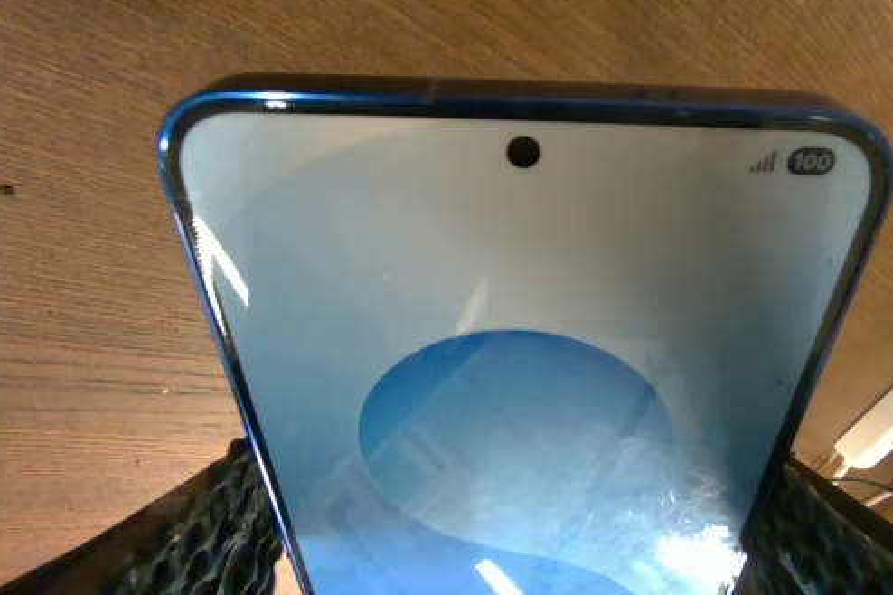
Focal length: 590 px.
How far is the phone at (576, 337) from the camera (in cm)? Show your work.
True size ≈ 7.6 cm
Opposite edges: (213, 333), (832, 340)
Apparent size = √((832 - 213)² + (340 - 333)²) = 619 px
Depth = focal length × true size / apparent size = 590 × 7.6 / 619 = 7.2 cm
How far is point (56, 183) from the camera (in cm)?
15.7
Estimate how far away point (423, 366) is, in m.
0.074
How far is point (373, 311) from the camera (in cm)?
7.0
